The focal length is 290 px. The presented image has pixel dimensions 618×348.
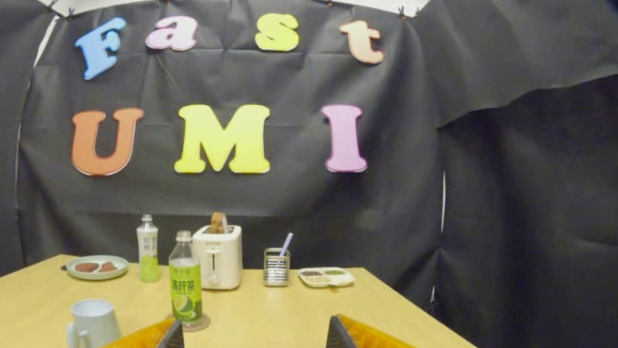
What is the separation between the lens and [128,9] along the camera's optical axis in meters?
1.029

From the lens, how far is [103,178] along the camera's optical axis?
909 millimetres

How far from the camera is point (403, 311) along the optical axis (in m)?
0.578

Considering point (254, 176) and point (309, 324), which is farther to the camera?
point (254, 176)

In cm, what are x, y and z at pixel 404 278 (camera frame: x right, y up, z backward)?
(41.5, -47.9, -109.7)

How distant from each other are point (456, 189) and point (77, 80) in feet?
5.568

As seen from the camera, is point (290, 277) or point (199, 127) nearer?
point (290, 277)

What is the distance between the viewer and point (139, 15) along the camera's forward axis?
3.404 ft

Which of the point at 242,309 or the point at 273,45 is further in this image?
the point at 273,45

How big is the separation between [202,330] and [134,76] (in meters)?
1.126

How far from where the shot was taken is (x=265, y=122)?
3.603 ft

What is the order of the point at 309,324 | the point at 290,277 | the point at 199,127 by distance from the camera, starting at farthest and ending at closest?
1. the point at 199,127
2. the point at 290,277
3. the point at 309,324

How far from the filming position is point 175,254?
48.7cm

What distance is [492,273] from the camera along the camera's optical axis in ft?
2.669

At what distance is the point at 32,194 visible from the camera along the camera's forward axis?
31.48 inches

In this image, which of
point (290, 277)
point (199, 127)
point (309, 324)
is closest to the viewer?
point (309, 324)

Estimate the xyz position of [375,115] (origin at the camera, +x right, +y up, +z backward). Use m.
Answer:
(0.275, 0.274, -1.147)

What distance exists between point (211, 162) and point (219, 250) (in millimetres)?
447

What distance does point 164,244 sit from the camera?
0.931 meters

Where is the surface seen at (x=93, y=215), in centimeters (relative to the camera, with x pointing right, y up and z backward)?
(-80.6, -15.9, -87.4)

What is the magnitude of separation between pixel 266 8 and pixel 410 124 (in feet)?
2.917

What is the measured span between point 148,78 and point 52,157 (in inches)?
22.04

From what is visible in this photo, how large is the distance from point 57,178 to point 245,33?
106.4 cm
